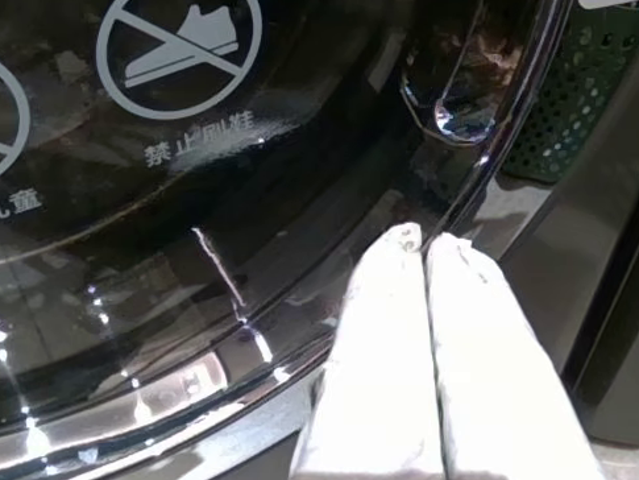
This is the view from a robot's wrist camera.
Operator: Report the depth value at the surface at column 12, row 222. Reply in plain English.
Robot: The depth of the surface at column 12, row 222 is 28.5 centimeters.
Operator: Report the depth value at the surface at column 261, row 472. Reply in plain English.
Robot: The depth of the surface at column 261, row 472 is 47.4 centimeters.
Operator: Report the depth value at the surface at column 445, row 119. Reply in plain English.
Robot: The depth of the surface at column 445, row 119 is 34.9 centimeters.
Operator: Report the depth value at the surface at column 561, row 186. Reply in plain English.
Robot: The depth of the surface at column 561, row 186 is 40.0 centimeters.
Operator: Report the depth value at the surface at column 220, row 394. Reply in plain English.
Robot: The depth of the surface at column 220, row 394 is 39.3 centimeters.
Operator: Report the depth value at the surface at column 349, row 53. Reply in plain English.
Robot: The depth of the surface at column 349, row 53 is 30.4 centimeters.
